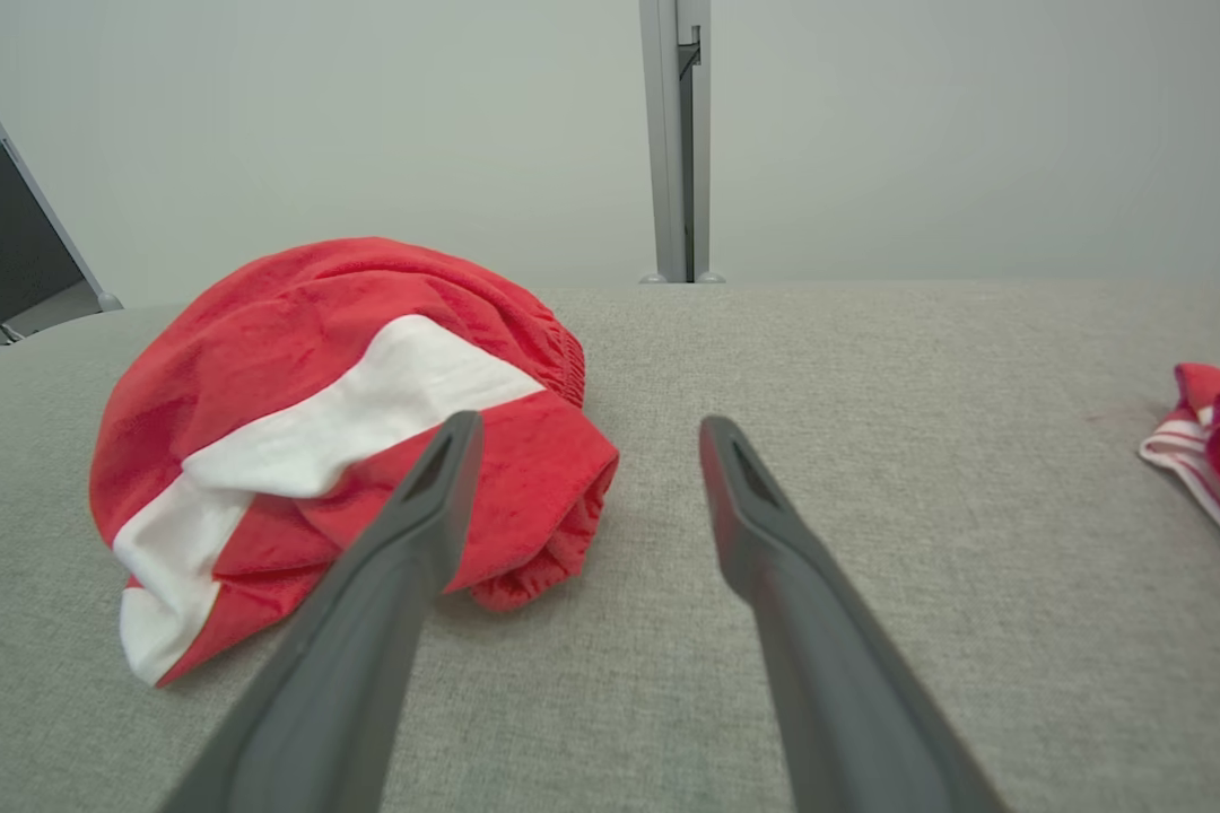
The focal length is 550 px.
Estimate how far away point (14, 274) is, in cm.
163.7
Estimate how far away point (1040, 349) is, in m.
0.264
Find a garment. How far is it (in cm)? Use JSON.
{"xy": [329, 396], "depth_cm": 17.2}
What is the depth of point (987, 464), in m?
0.202
